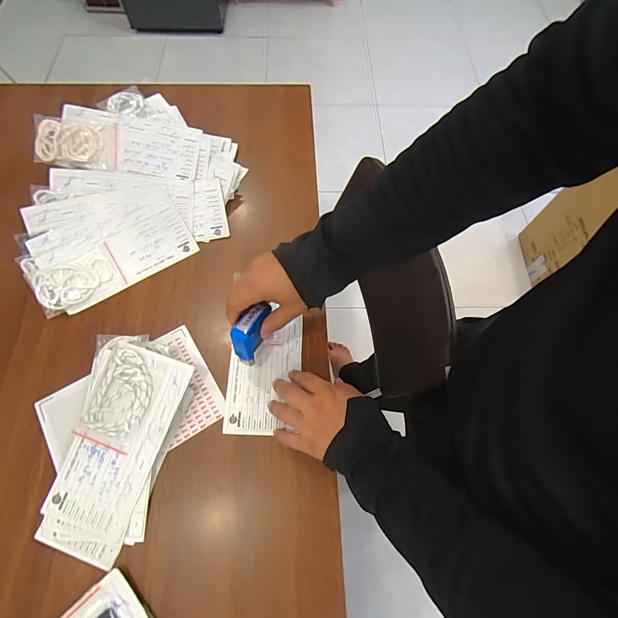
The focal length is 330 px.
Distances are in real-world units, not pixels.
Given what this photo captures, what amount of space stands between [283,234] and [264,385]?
26.2 cm

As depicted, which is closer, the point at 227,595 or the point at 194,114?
the point at 227,595

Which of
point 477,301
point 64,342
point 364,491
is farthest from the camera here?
point 477,301

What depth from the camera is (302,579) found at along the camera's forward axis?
35.0 centimetres

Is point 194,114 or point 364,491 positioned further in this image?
point 194,114

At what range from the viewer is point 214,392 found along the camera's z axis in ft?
1.445

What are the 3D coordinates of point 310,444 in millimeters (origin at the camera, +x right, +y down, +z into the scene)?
(1, 154, 372)

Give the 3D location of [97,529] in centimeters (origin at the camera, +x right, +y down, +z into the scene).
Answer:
(-24.2, 25.2, 36.3)

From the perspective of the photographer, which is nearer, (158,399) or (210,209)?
(158,399)

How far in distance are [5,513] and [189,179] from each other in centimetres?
50.3

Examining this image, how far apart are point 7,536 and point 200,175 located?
0.534 metres

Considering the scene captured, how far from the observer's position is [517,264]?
1262mm

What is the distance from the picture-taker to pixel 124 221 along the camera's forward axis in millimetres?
508

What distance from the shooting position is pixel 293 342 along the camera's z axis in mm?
474

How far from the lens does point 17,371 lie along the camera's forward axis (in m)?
0.436

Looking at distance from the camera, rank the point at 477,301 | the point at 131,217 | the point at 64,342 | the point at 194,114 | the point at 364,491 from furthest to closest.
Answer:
1. the point at 477,301
2. the point at 194,114
3. the point at 131,217
4. the point at 64,342
5. the point at 364,491

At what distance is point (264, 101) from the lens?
0.691 meters

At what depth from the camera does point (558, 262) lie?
1.253m

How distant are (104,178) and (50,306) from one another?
0.678ft

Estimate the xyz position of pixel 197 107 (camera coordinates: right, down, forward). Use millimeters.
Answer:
(-216, -387, 658)

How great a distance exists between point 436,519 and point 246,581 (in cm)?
23.8

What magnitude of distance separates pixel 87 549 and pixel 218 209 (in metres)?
0.482

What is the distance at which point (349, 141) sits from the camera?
5.622ft
